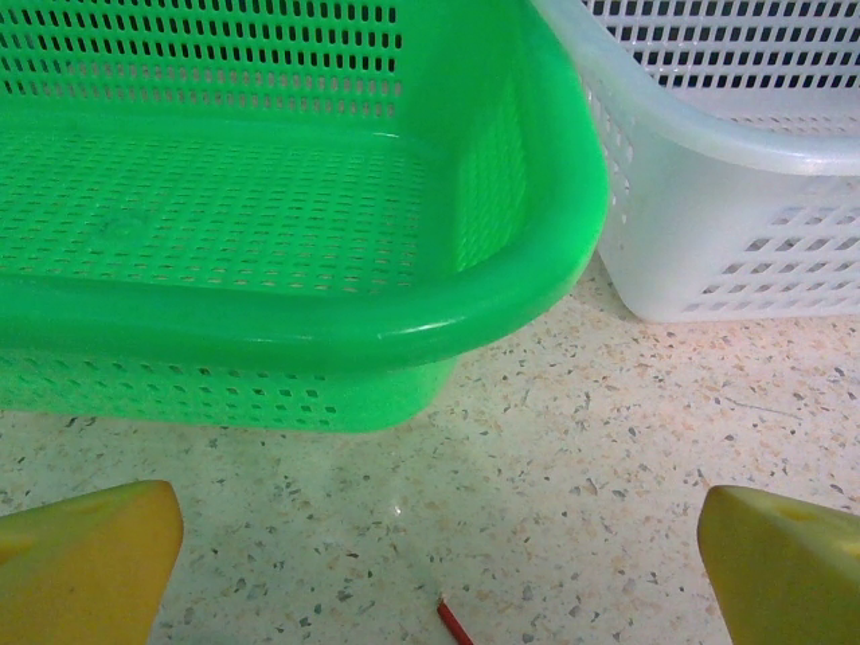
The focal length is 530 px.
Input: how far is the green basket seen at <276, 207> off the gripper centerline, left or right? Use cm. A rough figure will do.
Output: Left by 8 centimetres
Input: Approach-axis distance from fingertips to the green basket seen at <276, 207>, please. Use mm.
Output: About 192 millimetres
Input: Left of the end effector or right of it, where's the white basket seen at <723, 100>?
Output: Right
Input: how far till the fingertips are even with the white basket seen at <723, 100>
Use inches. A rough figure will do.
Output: About 12 inches
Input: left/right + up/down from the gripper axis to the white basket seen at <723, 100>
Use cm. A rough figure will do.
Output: Right by 19 centimetres / up by 5 centimetres
